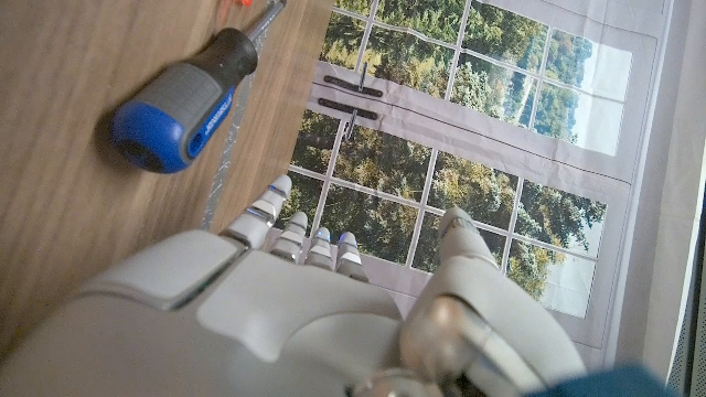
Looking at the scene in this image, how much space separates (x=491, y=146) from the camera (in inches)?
20.59

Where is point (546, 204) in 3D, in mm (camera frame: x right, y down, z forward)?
(408, -5, 528)

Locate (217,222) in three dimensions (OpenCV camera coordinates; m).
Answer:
(-0.138, 0.014, 0.243)

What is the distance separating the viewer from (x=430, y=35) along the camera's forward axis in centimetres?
53.3

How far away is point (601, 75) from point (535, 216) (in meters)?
0.34

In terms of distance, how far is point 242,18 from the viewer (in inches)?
7.65

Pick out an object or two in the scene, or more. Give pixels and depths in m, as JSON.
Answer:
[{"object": "screwdriver", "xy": [181, 105], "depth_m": 0.122}]

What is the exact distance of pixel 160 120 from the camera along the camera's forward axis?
4.46 inches

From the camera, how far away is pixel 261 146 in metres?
0.31

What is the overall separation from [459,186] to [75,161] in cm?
52.5

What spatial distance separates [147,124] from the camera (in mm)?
111

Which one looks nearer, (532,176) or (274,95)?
(274,95)

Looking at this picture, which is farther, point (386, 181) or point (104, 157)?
point (386, 181)

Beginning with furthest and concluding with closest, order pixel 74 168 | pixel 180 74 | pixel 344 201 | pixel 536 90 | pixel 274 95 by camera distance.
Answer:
pixel 536 90 → pixel 344 201 → pixel 274 95 → pixel 180 74 → pixel 74 168

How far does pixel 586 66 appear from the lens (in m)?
0.56

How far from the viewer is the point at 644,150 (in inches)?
21.51

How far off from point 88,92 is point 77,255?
68 mm

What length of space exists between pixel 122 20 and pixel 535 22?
29.18 inches
